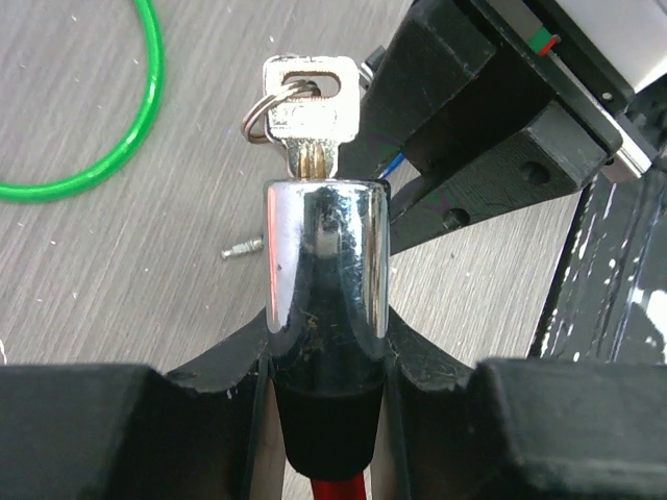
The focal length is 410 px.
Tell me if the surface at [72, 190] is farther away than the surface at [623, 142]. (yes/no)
Yes

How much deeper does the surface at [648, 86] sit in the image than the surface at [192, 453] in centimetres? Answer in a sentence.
The depth of the surface at [648, 86] minus the depth of the surface at [192, 453] comes out to 31 centimetres.

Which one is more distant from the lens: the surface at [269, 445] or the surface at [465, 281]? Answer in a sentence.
Between the surface at [269, 445] and the surface at [465, 281], the greater distance from the camera belongs to the surface at [465, 281].

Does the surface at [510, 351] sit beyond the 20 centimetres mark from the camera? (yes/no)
Yes

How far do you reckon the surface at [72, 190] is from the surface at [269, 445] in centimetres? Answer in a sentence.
The distance from the surface at [72, 190] to the surface at [269, 445] is 29 centimetres.

